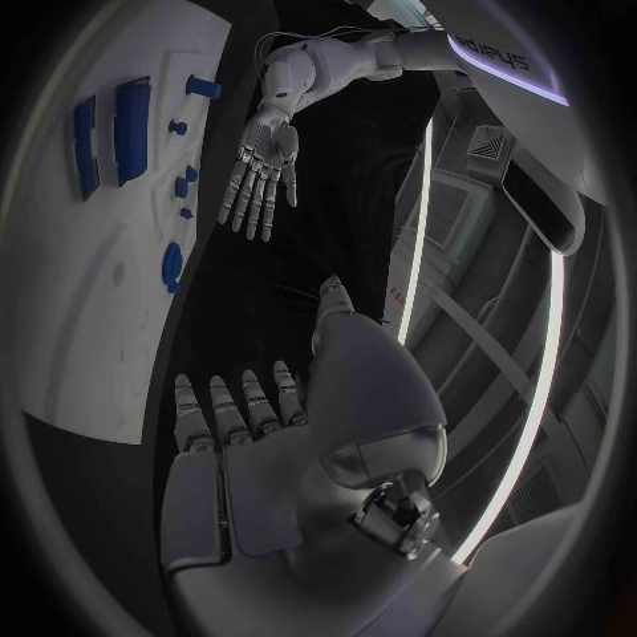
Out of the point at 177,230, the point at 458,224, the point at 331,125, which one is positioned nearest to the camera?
the point at 177,230

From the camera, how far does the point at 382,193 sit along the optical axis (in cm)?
112.3

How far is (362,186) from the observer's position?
1041 mm

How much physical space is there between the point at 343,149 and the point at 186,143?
104.3 cm

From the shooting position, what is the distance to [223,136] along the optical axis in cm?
31.2

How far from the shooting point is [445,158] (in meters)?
1.835

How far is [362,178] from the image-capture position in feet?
3.358

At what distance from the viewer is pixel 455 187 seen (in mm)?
1750

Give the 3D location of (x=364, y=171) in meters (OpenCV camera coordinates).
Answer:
(0.338, -0.781, 1.014)

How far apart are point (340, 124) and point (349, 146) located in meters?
0.132

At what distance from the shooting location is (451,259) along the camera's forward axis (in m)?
1.805

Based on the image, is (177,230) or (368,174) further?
(368,174)

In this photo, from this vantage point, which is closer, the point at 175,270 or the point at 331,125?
the point at 175,270

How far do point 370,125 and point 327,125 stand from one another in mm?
330

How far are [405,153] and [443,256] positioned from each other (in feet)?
4.435

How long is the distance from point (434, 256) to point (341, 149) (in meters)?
1.818

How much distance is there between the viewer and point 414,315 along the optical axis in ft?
7.094

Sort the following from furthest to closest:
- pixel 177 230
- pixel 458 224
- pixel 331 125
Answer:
pixel 458 224
pixel 331 125
pixel 177 230

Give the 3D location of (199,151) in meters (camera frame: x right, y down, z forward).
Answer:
(-0.200, -0.234, 0.223)

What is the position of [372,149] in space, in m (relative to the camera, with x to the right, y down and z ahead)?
(0.399, -0.920, 0.973)

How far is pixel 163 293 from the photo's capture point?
0.839 feet

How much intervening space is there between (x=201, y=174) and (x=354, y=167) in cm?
101.0
